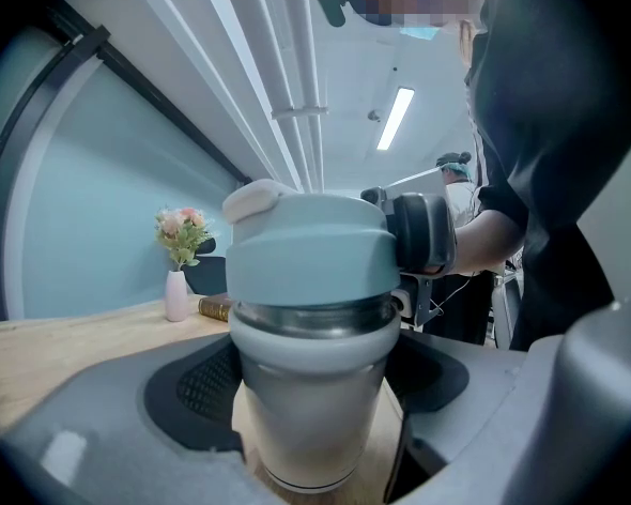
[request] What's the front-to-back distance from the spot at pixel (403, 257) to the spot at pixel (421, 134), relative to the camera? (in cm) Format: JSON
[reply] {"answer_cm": 231.8}
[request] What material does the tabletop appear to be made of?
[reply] The tabletop appears to be made of light-coloured wood.
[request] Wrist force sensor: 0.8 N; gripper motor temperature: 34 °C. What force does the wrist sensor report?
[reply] The wrist sensor reports a force of 0.8 N.
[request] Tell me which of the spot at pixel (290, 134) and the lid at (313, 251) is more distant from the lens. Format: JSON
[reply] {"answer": "spot at pixel (290, 134)"}
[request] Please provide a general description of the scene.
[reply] A travel cup with a pale blue lid stands between the jaws of a gripper in the foreground. To the left, a vase of flowers and a book rest on a table in front of a light blue wall. On the right, a person in dark clothing stands close by, and another person is visible in the background.
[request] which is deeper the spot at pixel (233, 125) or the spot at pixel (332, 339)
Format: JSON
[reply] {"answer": "spot at pixel (233, 125)"}
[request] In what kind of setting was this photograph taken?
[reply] The photograph was taken indoors, in a room with overhead lighting and exposed pipes along the ceiling.
